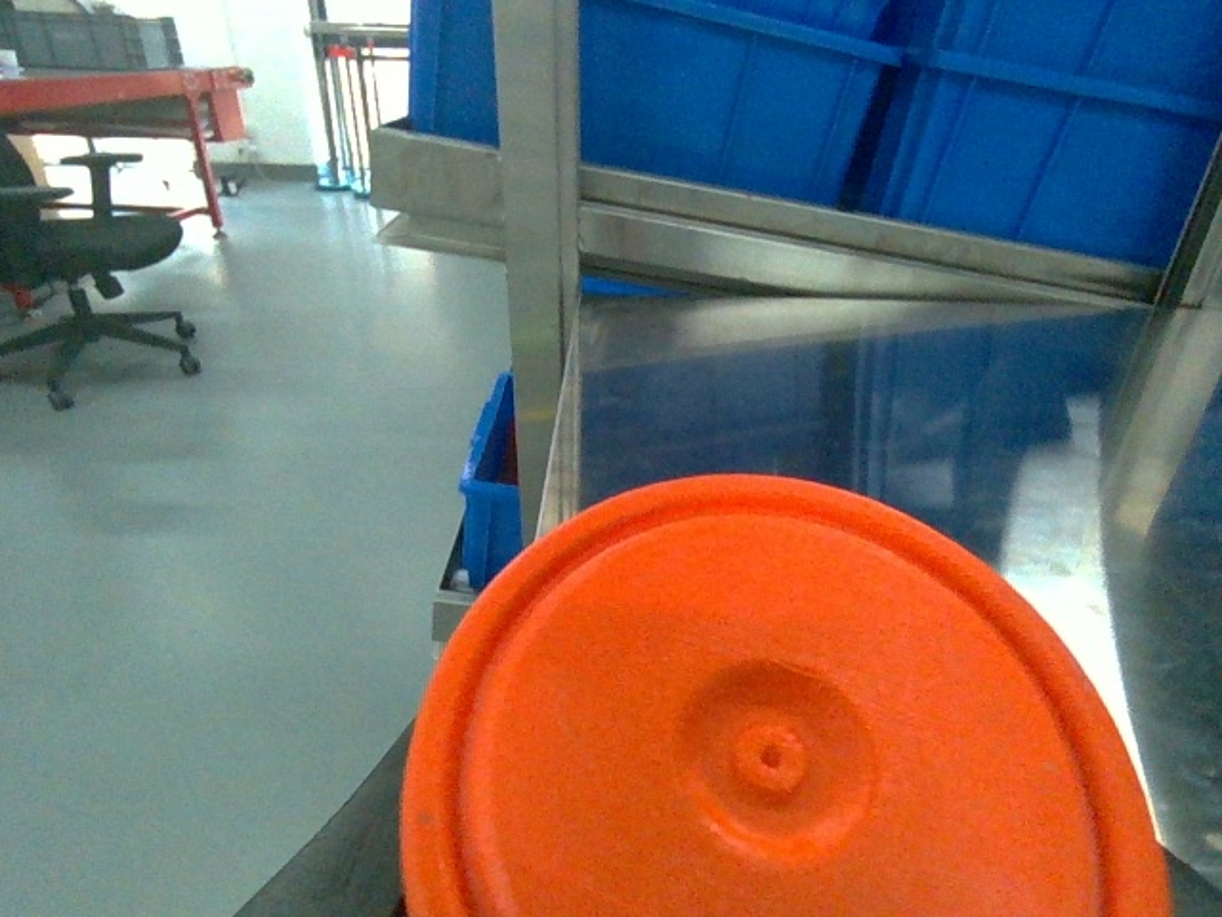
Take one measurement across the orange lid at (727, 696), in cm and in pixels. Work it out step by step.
Real size ≈ 5.8 cm
Edge pixels: (426, 696), (1096, 696)
Size in pixels = 1096 − 426 = 670 px
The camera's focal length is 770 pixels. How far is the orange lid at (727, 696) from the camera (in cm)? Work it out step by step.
Depth = focal length × real size / size in pixels = 770 × 5.8 / 670 = 6.7 cm
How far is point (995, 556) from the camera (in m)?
0.364
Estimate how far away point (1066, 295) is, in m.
0.745
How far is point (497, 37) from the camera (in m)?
0.595
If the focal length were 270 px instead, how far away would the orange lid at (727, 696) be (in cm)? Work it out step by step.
Depth = focal length × real size / size in pixels = 270 × 5.8 / 670 = 2.3 cm
